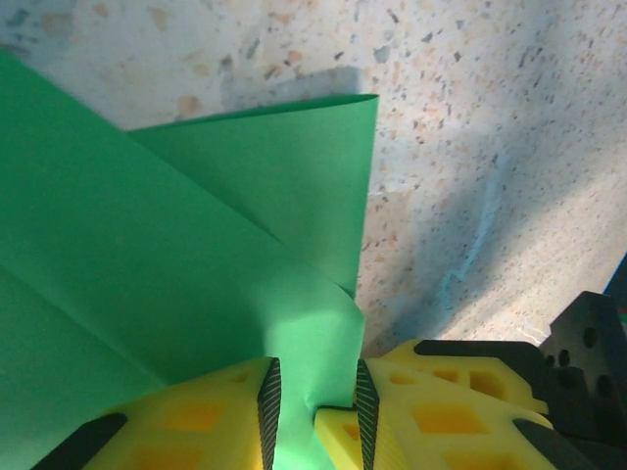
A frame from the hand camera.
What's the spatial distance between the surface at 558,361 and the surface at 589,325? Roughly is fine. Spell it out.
nineteen millimetres
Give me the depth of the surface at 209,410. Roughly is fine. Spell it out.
sixty-eight millimetres
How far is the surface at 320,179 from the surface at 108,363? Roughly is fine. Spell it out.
fifty-four millimetres
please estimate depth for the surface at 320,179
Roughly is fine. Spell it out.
eighty-two millimetres
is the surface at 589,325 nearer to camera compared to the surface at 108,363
no
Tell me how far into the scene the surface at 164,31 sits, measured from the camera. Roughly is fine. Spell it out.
fifty-three millimetres
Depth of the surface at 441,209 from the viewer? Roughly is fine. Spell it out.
one hundred twenty-four millimetres
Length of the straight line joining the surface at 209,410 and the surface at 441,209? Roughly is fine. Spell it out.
ninety-one millimetres
